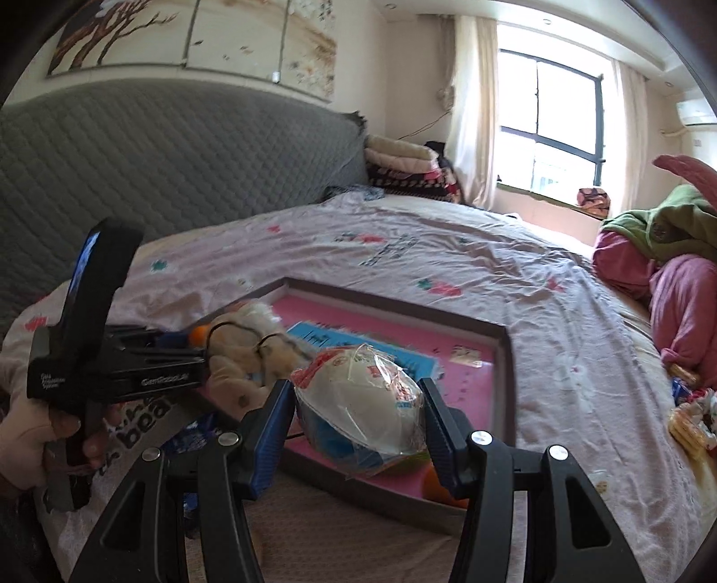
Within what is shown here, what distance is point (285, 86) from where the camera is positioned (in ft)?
3.69

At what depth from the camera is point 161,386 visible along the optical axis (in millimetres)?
129

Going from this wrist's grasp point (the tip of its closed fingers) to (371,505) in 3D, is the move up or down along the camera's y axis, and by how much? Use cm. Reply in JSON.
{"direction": "down", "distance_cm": 7.3}

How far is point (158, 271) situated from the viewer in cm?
43.3

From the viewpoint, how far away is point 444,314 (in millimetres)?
309

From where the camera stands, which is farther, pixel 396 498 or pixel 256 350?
pixel 256 350

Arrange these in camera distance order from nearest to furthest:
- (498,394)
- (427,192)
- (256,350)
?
(256,350) < (498,394) < (427,192)

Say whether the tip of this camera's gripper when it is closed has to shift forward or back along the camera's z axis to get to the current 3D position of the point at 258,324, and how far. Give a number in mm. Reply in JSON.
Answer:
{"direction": "forward", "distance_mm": 70}

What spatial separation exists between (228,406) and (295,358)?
0.188ft

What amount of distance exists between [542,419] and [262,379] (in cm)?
24.0

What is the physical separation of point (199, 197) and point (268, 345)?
0.80 metres

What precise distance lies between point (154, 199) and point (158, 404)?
70.0 centimetres

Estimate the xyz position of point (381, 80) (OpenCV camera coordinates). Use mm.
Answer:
(257, -2340, 2022)

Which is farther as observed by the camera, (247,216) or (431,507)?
(247,216)

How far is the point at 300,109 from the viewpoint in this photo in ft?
3.51

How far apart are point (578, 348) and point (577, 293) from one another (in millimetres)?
239

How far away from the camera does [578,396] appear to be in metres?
0.21

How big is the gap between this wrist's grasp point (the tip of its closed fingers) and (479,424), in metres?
0.13

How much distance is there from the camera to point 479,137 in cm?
197.6

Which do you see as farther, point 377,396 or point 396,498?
point 396,498

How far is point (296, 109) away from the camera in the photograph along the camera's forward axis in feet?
3.43

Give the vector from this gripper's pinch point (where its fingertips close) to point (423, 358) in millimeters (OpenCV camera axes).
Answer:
(68, 9, 145)

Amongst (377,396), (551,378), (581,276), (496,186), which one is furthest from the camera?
(496,186)

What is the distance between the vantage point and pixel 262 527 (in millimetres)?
120

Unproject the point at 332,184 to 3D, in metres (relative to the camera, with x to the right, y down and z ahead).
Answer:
(-0.131, -0.713, 1.404)

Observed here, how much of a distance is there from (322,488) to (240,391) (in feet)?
0.26

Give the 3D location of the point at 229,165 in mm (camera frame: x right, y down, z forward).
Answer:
(-450, -528, 800)
